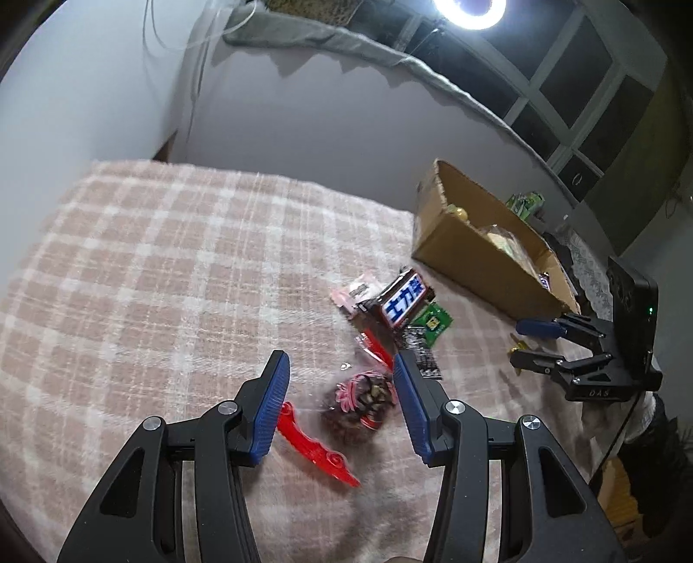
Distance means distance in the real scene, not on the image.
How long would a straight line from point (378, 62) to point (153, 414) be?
69.4 cm
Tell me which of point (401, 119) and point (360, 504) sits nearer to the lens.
Point (360, 504)
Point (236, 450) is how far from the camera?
6.2 cm
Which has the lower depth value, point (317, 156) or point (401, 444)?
Point (401, 444)
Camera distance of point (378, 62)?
44.1 cm
